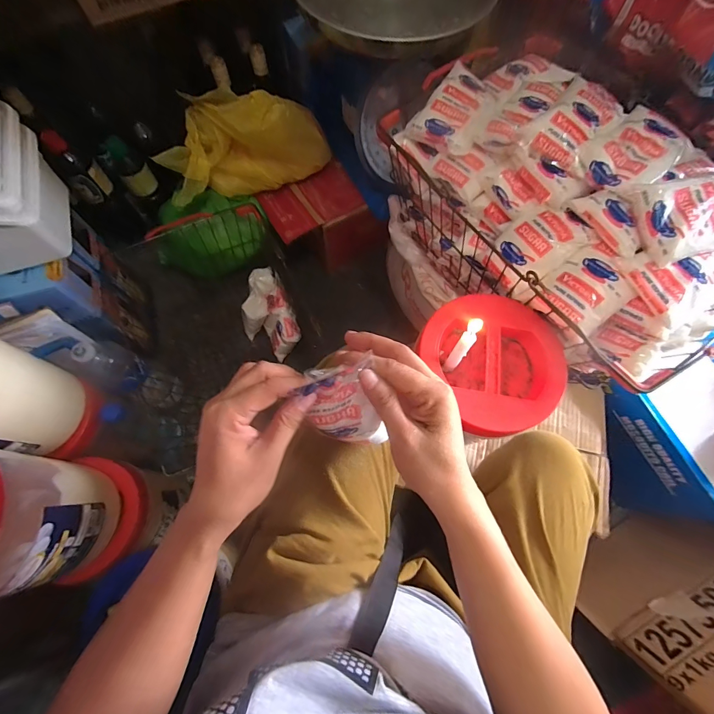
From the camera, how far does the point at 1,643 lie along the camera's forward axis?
22.28 inches

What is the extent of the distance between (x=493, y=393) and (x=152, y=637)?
0.350 meters

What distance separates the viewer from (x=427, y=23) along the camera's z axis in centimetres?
57.8

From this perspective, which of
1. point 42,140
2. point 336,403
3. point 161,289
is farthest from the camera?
point 161,289

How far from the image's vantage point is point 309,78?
2.662ft

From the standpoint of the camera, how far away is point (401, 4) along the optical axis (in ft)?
1.881

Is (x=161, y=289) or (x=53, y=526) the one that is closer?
(x=53, y=526)

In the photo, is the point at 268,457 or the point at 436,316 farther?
the point at 436,316

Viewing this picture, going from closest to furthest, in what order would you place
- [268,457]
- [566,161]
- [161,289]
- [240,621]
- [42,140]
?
1. [268,457]
2. [240,621]
3. [566,161]
4. [42,140]
5. [161,289]

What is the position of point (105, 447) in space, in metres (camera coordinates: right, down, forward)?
(-0.428, 0.155, 0.614)

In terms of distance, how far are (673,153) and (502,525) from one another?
17.90 inches

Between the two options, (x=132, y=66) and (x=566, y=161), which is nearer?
(x=566, y=161)

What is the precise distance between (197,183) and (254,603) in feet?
2.345

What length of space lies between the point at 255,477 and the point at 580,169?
0.468 m

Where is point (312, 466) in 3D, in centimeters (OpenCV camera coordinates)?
(-4.8, 11.8, 38.7)

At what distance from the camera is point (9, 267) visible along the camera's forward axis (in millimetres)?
561

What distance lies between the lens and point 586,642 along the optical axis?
687 mm

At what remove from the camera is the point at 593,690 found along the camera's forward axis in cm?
24.4

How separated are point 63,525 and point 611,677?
904 millimetres

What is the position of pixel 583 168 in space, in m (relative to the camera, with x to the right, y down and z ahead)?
(0.257, -0.214, 0.409)

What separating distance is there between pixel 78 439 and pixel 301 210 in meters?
0.595

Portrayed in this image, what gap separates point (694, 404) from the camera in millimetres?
592

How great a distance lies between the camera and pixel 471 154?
46.2 centimetres
